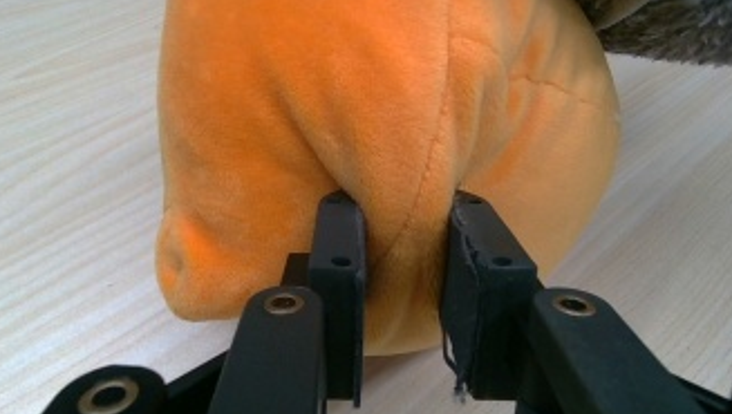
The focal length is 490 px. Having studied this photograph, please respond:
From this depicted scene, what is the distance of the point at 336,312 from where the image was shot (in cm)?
7.6

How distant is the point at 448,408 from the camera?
0.500 ft

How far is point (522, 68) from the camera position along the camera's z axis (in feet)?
0.40

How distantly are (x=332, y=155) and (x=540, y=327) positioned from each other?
4.7 cm

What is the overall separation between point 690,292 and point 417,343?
130mm

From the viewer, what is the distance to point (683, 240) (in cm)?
20.0

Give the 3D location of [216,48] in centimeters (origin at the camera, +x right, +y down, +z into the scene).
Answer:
(-2.8, -3.0, 9.1)

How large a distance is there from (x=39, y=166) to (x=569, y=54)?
20.6 cm

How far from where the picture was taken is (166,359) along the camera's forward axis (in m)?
0.16

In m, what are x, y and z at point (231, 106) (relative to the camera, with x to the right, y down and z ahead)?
(-0.026, -0.019, 0.093)

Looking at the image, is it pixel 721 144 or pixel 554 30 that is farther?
pixel 721 144

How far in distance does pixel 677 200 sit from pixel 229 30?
0.20 m

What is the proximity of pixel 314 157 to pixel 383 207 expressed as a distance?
0.058ft

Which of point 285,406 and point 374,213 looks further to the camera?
point 374,213

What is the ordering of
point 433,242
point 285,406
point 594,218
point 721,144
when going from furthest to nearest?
point 721,144
point 594,218
point 433,242
point 285,406

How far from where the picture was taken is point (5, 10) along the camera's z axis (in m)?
0.27

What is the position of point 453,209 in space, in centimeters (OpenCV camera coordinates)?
(1.7, 0.0, 9.5)

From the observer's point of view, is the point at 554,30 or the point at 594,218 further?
the point at 594,218

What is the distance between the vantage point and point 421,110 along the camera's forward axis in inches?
3.41

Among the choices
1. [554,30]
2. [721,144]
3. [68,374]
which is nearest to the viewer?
[554,30]

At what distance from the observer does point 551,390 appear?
68 mm

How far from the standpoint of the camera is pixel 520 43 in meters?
0.12

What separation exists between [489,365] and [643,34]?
0.11m
